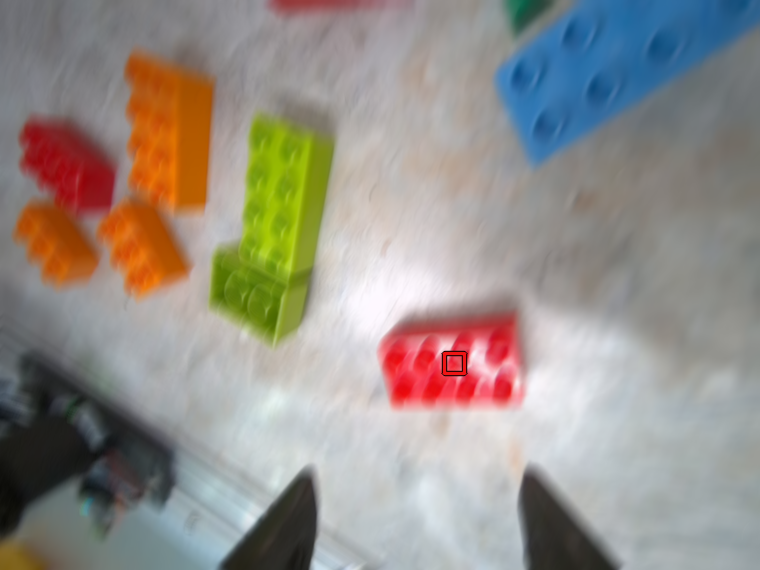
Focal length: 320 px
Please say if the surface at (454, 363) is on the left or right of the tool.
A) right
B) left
A
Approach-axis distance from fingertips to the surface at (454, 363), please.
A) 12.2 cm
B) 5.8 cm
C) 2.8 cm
B
